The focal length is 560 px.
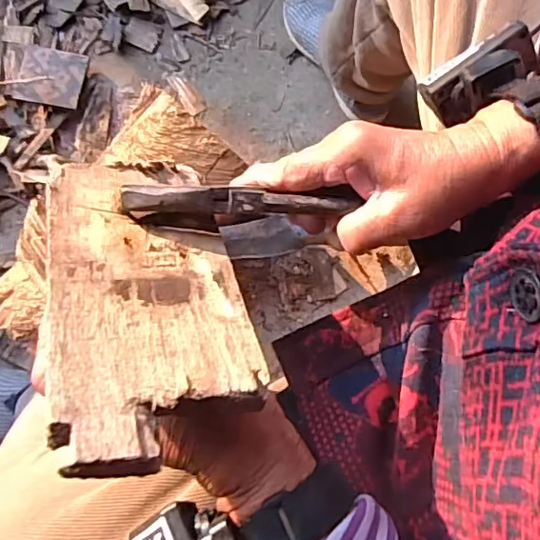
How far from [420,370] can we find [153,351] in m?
0.151

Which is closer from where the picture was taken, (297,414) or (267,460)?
(267,460)

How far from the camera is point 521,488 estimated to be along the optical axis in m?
0.184

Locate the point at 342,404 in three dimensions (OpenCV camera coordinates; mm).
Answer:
(46, 82, 357)

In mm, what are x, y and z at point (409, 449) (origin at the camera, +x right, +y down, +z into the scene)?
(80, 100, 322)

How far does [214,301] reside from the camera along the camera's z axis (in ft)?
0.910

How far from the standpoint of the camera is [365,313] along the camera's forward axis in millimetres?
362

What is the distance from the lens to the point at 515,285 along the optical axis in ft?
0.688

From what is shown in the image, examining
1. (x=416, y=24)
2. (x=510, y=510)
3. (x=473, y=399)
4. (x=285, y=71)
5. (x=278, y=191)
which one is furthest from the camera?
(x=285, y=71)

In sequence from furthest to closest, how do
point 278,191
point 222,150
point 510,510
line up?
point 222,150
point 278,191
point 510,510

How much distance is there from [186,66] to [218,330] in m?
0.687

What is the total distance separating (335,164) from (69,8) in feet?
2.486

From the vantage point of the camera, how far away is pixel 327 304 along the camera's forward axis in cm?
77.2

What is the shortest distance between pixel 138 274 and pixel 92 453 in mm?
94

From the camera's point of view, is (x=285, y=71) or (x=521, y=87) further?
(x=285, y=71)

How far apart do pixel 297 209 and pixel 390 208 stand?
0.171 ft

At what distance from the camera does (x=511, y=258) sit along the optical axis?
0.209 meters

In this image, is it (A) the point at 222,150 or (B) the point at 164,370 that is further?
(A) the point at 222,150

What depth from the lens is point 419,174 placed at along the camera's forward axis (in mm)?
280

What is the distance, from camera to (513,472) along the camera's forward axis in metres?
0.192

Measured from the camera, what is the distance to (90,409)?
22.2 cm

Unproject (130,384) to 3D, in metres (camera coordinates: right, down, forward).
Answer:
(-0.054, 0.044, 0.234)

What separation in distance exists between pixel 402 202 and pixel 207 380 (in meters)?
0.128
